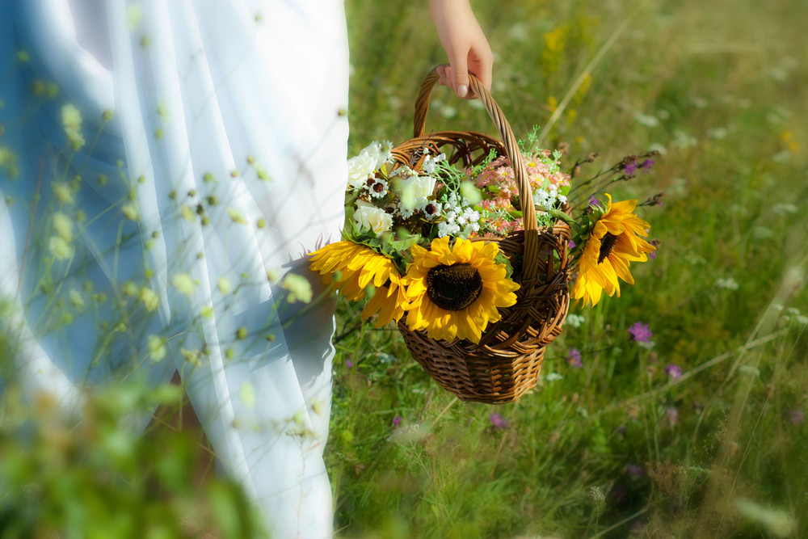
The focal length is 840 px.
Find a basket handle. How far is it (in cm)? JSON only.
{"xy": [508, 150], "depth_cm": 102.4}
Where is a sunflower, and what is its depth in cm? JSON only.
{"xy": [456, 288], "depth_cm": 101.9}
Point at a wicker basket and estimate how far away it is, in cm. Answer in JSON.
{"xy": [531, 271], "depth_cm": 101.9}
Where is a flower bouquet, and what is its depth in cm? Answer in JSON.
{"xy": [473, 250], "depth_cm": 100.8}
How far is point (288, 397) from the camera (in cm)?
103.6
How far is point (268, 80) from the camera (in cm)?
98.0
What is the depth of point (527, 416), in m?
1.39
